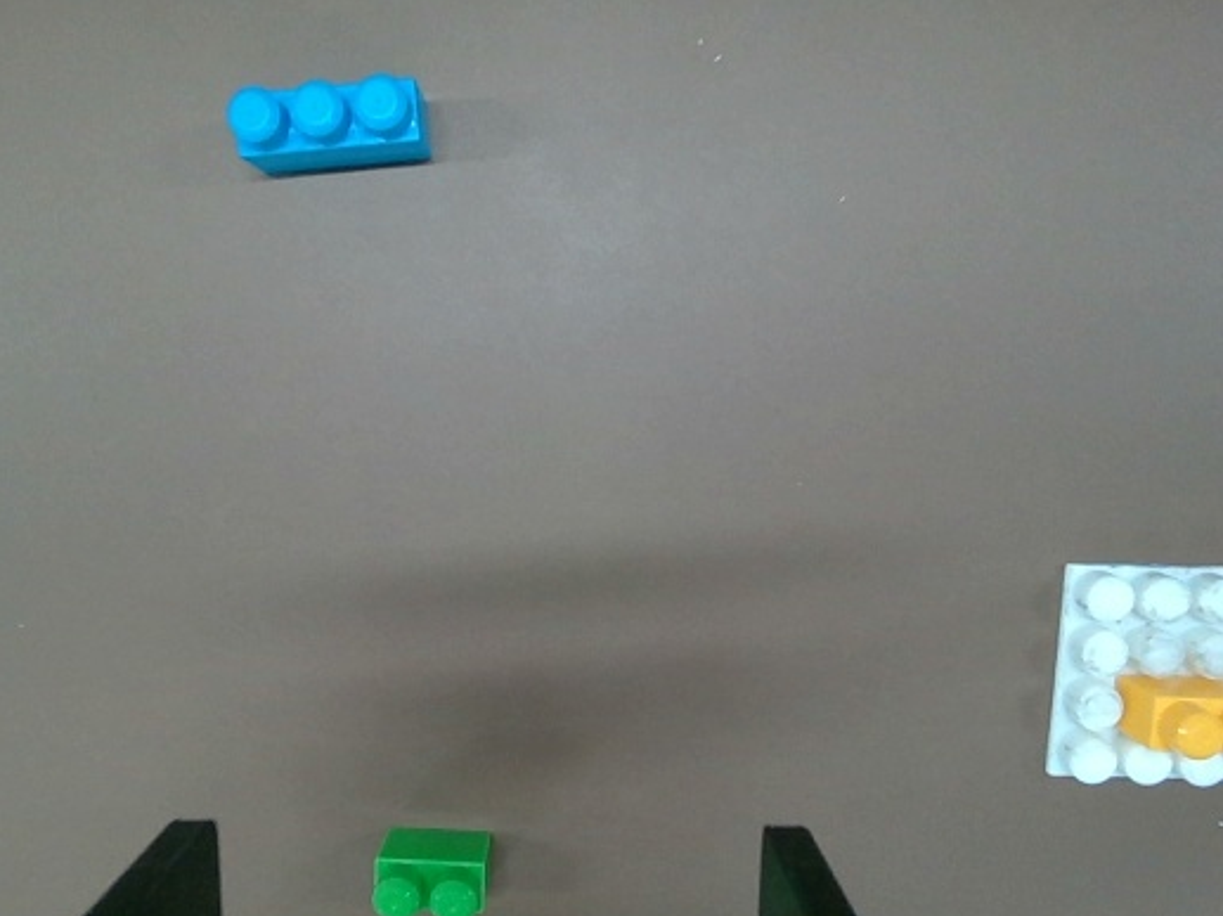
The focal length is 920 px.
- How far from the camera would you say the green brick at (431, 872) is?
- 51.3 cm
- Tell me the width of the green brick at (431, 872) in the real world.
- 6.3 cm
- Give an estimate of the distance between the green brick at (431, 872) and the blue brick at (320, 126).
- 40.2 cm
- For the blue brick at (320, 126), is its width over 7 cm? Reply YES or NO.
- NO
- How long is the blue brick at (320, 126), as best you can tell?
- 9.7 cm
- Give me the range from the camera to the blue brick at (320, 126).
- 45.4 cm
